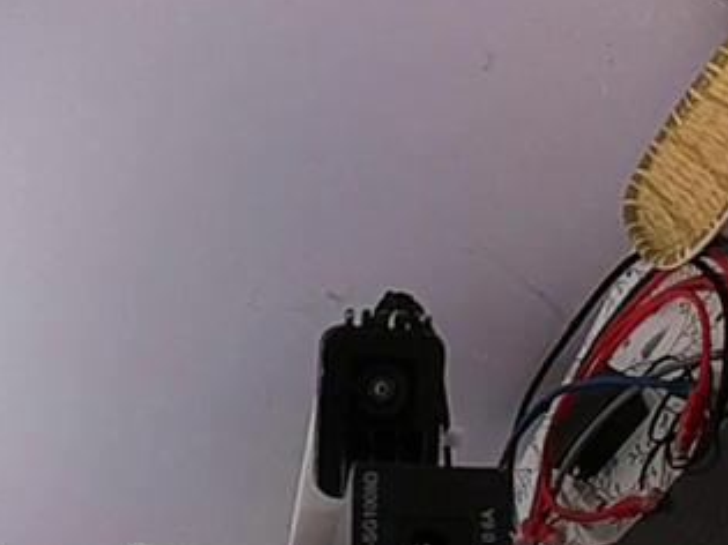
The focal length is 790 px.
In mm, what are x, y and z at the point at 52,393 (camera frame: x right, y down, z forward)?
(-286, 107, 677)

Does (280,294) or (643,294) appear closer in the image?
(643,294)

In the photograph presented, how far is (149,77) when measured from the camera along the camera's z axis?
64.7cm

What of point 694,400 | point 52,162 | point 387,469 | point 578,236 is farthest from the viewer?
point 578,236

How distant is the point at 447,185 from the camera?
26.90 inches

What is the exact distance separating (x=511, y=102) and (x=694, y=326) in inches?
10.84

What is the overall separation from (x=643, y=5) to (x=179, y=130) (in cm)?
43.4

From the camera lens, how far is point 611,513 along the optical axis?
1.439 ft

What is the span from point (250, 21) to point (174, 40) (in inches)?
2.63

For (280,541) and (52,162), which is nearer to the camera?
(52,162)

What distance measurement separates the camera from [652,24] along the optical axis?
2.222 feet

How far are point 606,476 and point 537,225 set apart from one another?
10.25 inches

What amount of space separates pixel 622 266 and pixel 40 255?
1.646 feet

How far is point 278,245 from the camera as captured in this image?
677 mm

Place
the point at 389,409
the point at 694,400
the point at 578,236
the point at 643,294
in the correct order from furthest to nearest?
the point at 578,236, the point at 643,294, the point at 694,400, the point at 389,409

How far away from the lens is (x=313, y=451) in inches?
8.87

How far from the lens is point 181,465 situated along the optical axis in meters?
0.70

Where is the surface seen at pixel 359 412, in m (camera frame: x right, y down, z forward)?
(-0.001, 0.039, 0.219)

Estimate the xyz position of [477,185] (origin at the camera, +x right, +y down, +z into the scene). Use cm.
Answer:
(9.9, -7.6, 68.6)

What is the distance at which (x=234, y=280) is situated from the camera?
0.68 meters

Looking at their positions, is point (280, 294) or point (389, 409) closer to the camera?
point (389, 409)

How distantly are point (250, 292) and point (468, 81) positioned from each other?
10.33 inches

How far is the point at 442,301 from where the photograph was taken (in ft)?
2.28
